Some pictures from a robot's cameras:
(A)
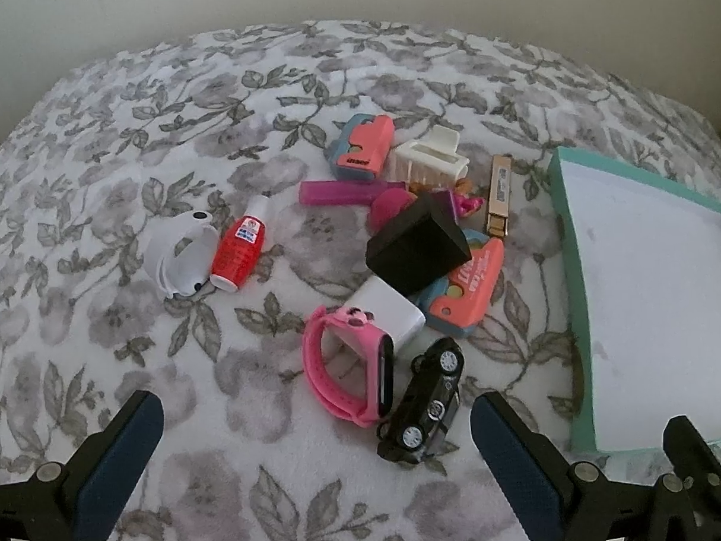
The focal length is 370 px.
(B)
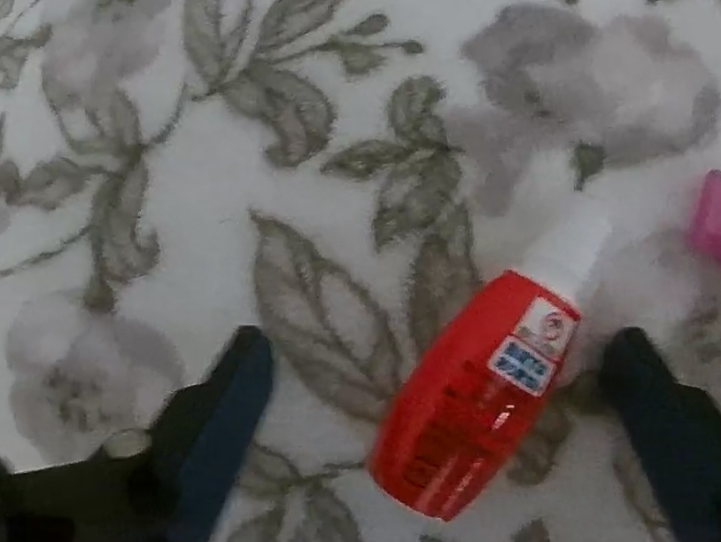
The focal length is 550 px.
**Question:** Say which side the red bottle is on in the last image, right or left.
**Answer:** Right.

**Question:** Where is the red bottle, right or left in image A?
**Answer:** Left.

